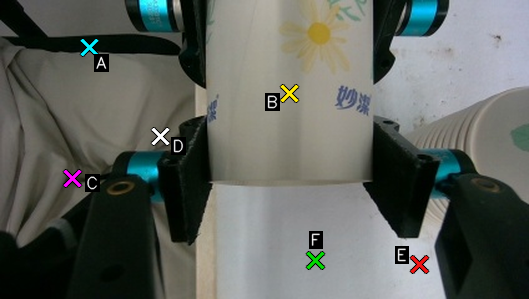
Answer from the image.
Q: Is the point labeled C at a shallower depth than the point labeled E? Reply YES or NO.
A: NO.
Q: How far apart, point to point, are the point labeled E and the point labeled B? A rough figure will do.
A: 208 mm or so.
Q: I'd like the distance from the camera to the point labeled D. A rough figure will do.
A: Close to 361 mm.
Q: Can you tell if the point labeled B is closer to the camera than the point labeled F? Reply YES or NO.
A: YES.
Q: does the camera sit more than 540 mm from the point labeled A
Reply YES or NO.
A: NO.
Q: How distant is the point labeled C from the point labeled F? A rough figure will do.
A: approx 336 mm
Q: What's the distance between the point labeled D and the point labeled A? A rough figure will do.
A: Best guess: 215 mm.
